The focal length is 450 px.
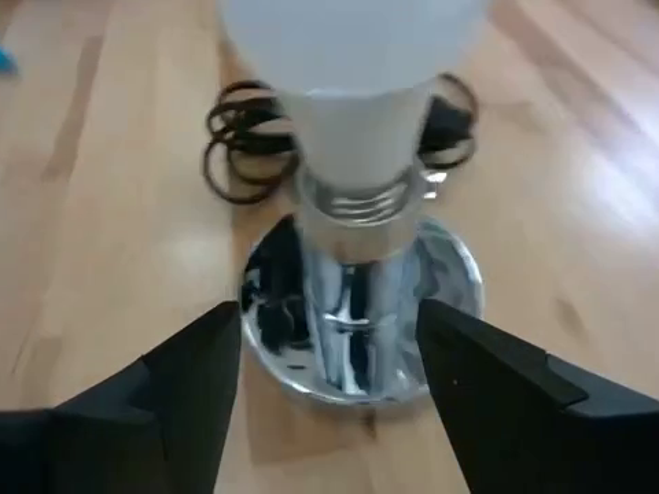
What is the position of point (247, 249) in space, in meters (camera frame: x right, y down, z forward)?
(-0.040, 0.001, 0.215)

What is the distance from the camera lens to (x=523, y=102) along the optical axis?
273 millimetres

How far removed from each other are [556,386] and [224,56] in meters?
0.318

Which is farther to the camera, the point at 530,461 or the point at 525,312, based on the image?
the point at 525,312

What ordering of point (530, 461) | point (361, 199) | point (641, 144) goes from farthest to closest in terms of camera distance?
point (641, 144) > point (361, 199) > point (530, 461)

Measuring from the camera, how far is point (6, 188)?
0.813 ft

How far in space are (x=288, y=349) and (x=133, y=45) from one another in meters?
0.292

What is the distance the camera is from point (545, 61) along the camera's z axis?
0.979 feet

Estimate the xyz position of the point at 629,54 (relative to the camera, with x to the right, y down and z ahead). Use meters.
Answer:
(0.192, -0.124, 0.298)

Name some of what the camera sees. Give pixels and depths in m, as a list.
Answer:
- shiny round metal socket (345, 316): 0.166 m

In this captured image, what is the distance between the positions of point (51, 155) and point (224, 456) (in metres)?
0.213

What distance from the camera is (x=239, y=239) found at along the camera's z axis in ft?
0.719

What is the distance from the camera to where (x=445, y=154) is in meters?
0.243

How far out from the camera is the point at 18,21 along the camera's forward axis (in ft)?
1.229

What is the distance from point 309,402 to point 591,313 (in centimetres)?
12.1

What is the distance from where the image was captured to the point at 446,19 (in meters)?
0.088

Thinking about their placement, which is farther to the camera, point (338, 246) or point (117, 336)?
point (117, 336)

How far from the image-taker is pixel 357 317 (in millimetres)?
165
